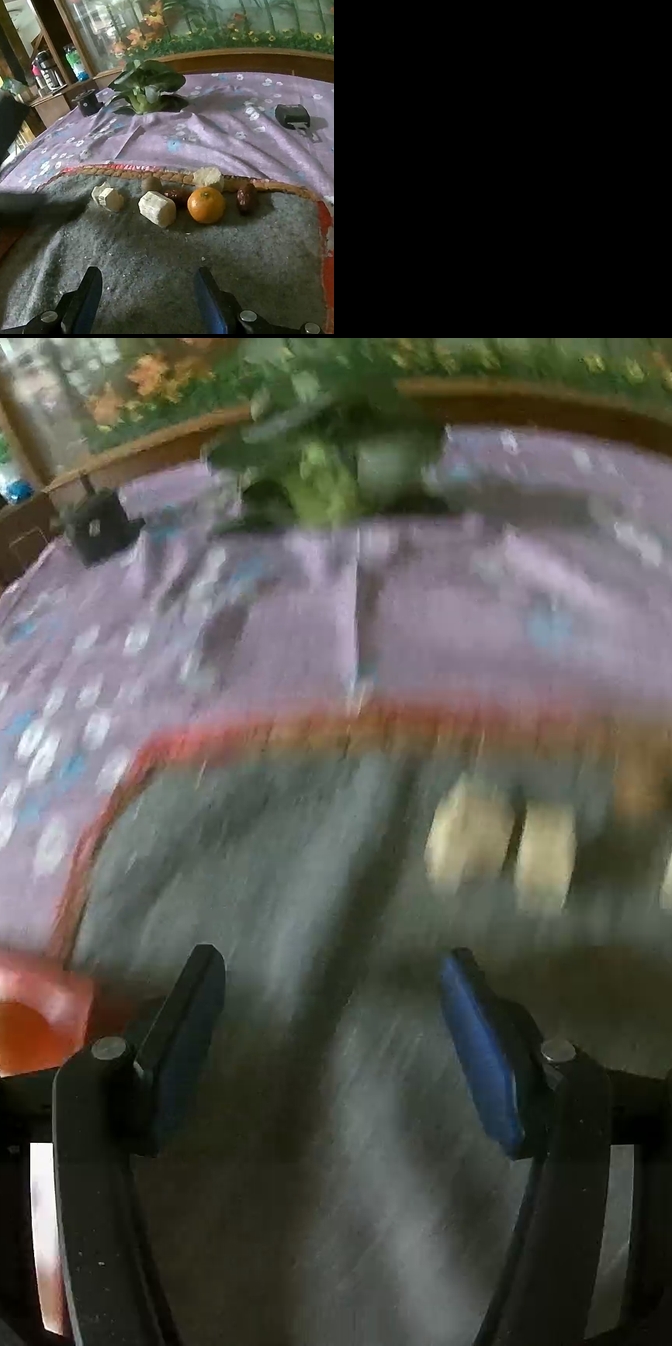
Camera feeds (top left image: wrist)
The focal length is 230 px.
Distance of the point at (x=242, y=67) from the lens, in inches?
44.0 inches.
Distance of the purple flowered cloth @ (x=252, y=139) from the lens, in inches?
11.9 inches.
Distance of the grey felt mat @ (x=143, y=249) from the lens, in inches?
7.6 inches.
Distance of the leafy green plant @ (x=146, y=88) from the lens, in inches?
15.8 inches.
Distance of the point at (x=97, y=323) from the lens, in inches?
5.5 inches.
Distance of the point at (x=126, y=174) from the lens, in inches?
11.2 inches.
